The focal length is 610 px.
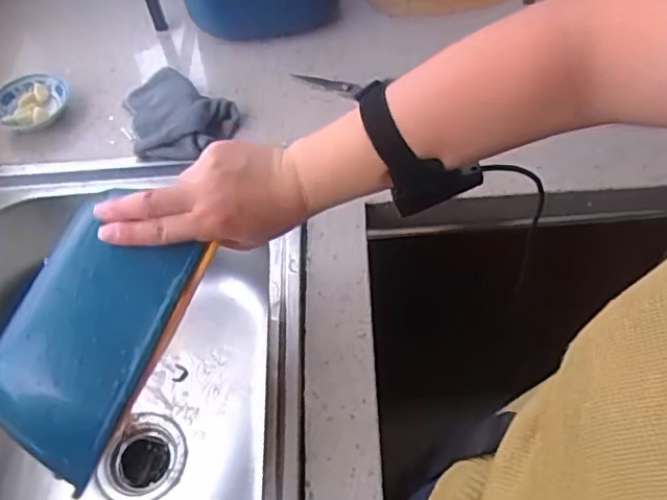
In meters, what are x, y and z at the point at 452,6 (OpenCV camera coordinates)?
(0.172, -0.352, 0.891)

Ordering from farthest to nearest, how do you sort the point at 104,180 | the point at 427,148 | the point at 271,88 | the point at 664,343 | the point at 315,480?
the point at 271,88, the point at 104,180, the point at 315,480, the point at 427,148, the point at 664,343

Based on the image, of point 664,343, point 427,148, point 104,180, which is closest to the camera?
point 664,343

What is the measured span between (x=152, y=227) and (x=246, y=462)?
1.372ft

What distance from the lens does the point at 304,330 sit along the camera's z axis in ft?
1.960

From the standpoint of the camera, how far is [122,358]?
1.315 feet

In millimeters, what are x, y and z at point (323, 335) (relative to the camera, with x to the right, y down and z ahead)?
(-10, 84, 596)

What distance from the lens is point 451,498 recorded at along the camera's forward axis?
1.169ft

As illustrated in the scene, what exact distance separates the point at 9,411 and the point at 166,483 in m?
0.360

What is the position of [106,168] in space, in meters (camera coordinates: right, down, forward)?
(-0.264, -0.095, 0.722)

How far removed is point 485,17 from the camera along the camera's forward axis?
34.37 inches

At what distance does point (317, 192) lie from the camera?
0.429 meters

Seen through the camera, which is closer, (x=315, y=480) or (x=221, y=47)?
(x=315, y=480)

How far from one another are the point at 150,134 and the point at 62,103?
0.145m

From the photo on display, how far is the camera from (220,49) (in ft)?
2.744

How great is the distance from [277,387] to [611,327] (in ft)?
1.332

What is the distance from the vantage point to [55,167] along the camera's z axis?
0.733 meters

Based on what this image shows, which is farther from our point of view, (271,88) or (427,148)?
(271,88)

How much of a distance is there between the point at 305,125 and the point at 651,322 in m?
0.615

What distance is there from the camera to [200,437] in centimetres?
75.3

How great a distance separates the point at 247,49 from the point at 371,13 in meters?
0.185

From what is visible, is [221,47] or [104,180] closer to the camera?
[104,180]

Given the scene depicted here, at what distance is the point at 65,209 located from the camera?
2.442 ft
